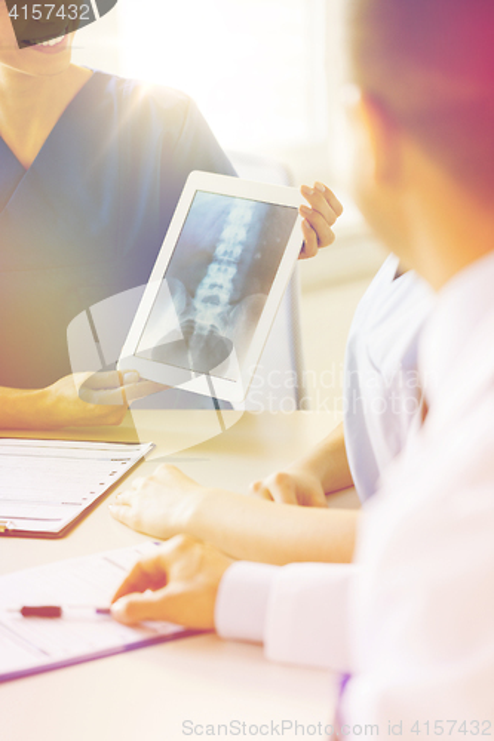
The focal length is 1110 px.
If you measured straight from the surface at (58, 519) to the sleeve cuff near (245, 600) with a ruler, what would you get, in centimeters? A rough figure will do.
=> 31 centimeters
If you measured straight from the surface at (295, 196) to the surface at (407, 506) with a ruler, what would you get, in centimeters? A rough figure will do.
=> 74 centimeters
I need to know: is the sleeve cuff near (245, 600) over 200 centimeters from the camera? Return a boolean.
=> False
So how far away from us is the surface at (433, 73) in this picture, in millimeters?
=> 848 millimeters
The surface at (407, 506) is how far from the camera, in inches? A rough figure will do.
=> 32 inches
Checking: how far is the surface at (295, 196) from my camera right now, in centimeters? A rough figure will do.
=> 147 centimeters
